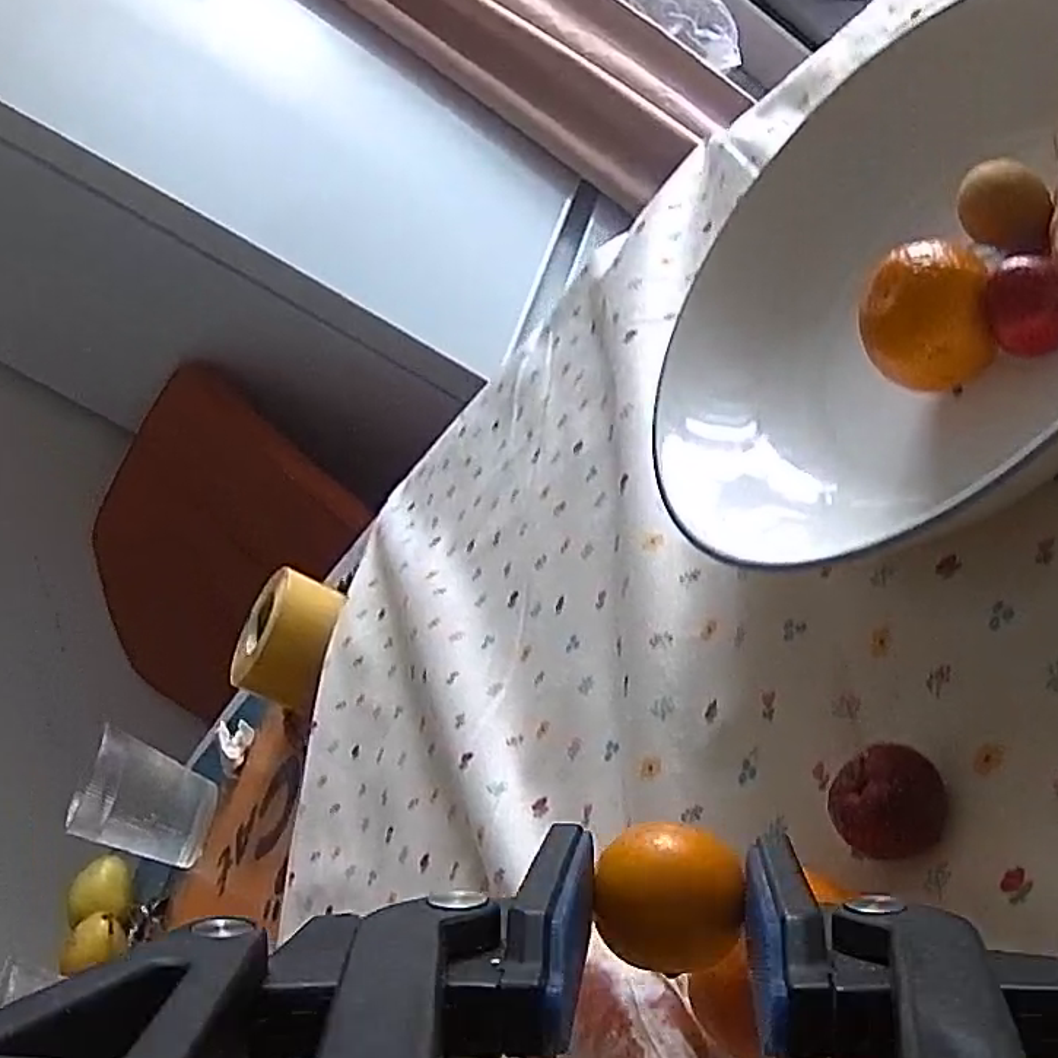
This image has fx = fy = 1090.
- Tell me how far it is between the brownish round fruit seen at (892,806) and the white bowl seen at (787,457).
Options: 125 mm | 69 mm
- 125 mm
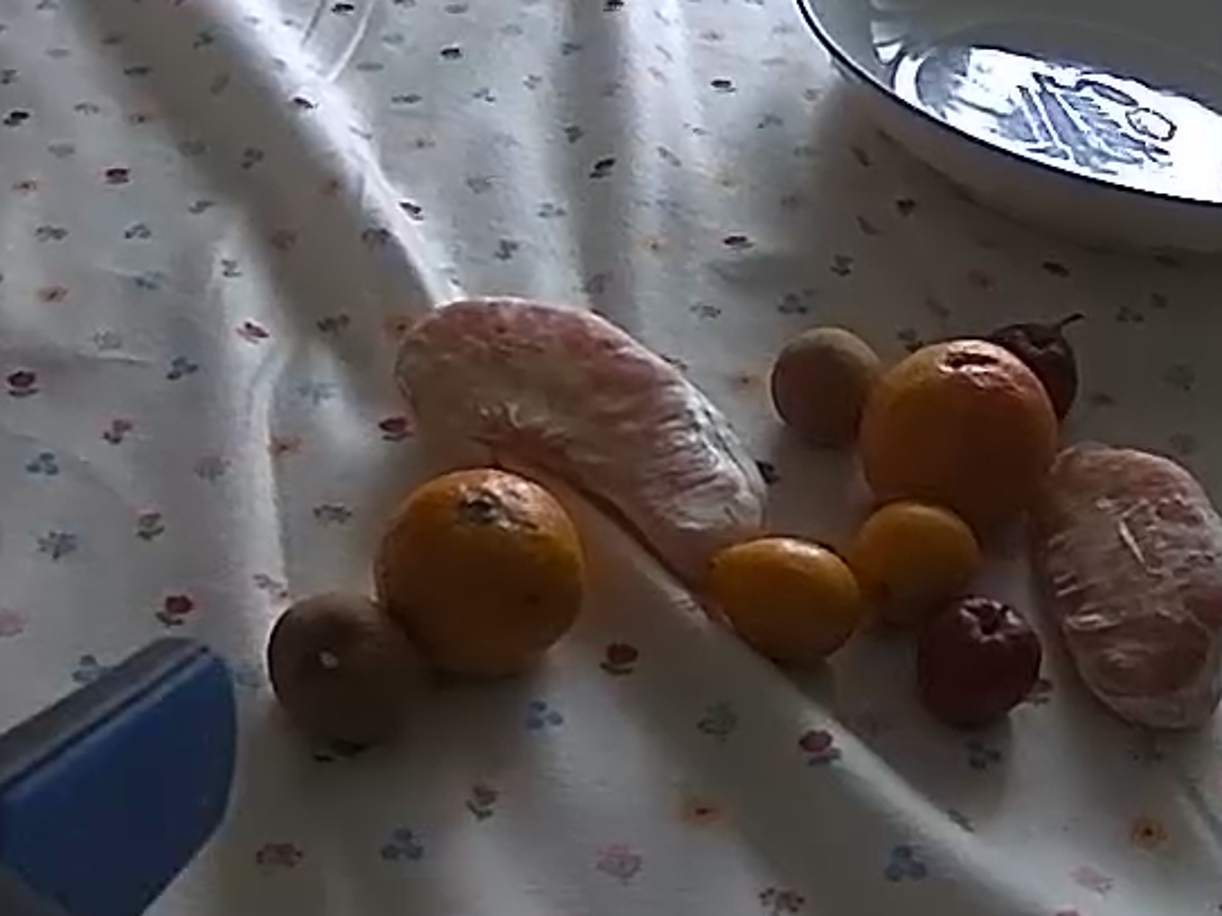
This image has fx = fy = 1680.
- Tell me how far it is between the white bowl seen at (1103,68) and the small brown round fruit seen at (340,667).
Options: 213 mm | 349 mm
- 349 mm
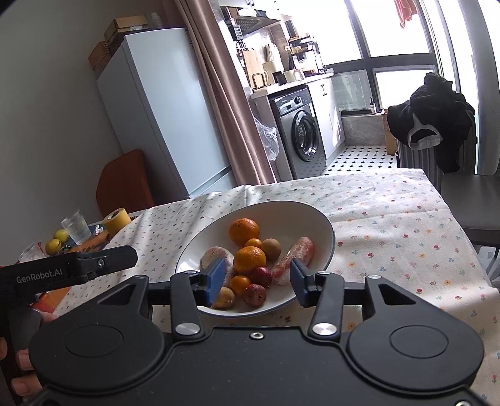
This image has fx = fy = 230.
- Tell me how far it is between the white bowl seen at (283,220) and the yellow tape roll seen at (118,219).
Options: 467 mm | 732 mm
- 467 mm
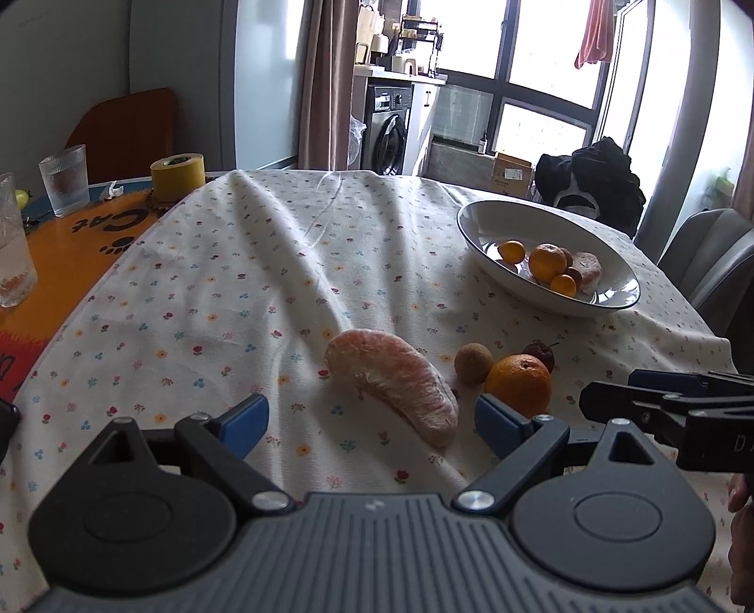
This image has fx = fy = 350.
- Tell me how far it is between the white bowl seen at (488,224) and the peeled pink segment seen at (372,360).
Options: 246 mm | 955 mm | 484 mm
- 246 mm
